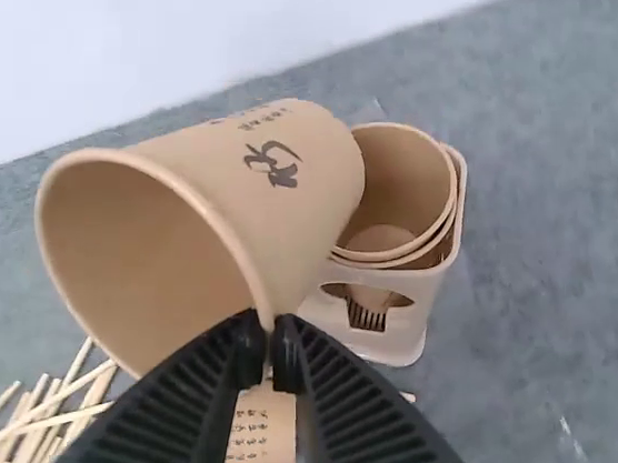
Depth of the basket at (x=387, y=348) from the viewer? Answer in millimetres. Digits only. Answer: 344
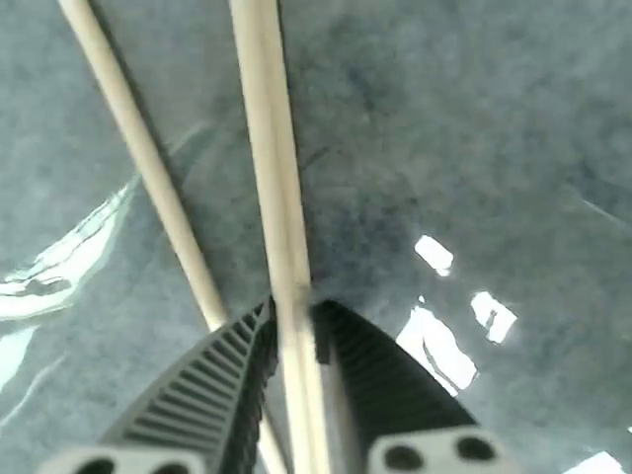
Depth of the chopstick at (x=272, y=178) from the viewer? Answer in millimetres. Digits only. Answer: 119
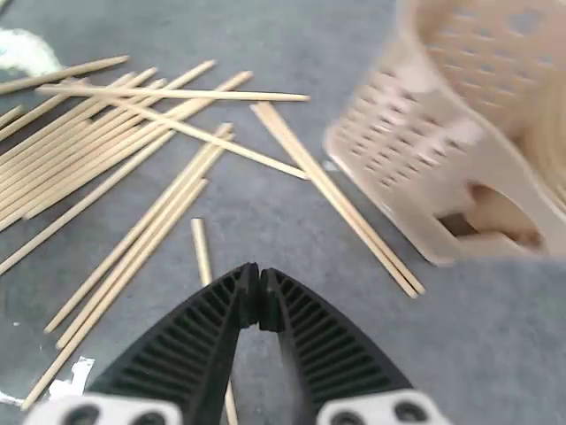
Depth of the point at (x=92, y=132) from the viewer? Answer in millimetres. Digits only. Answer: 302
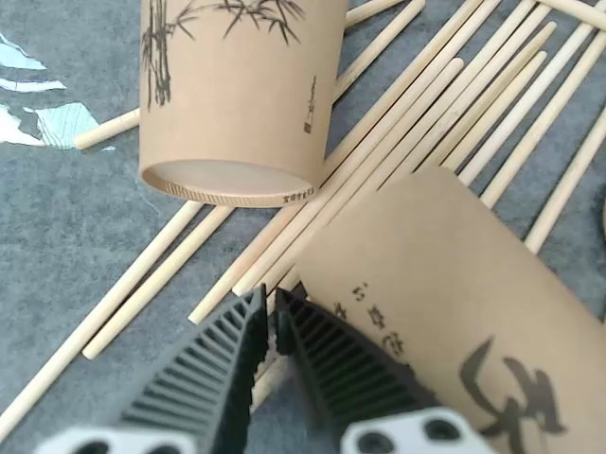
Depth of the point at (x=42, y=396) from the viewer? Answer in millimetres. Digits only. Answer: 131
